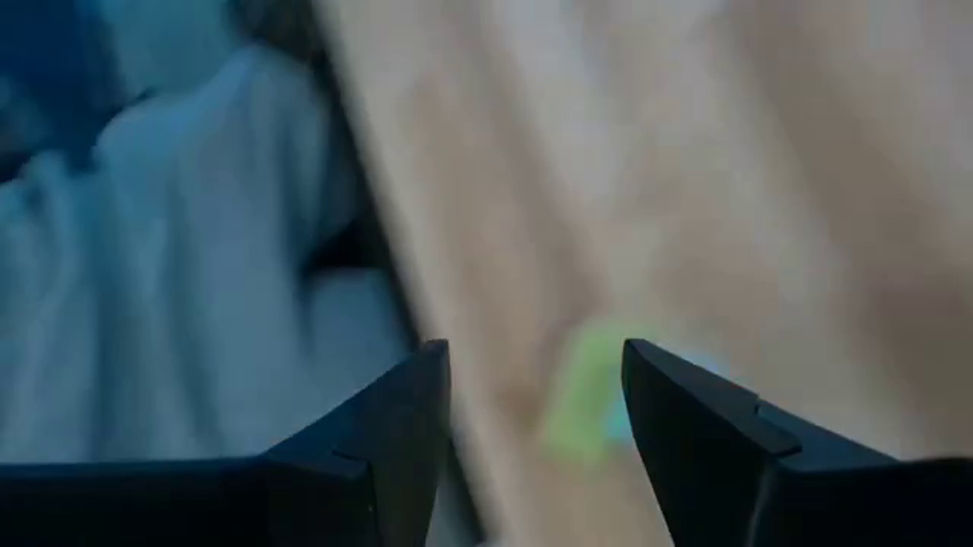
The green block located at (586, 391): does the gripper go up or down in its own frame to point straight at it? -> Down.
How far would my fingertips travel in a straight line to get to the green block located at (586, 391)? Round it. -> Around 5 inches.
